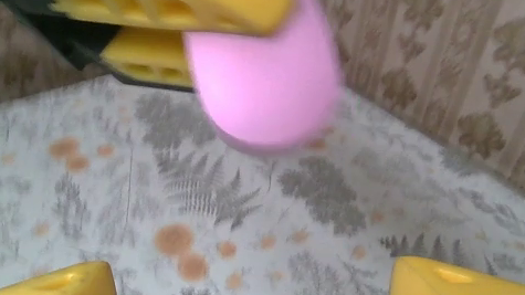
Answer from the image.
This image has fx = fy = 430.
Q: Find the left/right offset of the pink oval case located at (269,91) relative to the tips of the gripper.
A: right by 0.5 cm
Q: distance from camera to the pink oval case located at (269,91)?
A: 11.5 cm
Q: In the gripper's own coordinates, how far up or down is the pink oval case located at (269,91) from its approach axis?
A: up by 2.9 cm
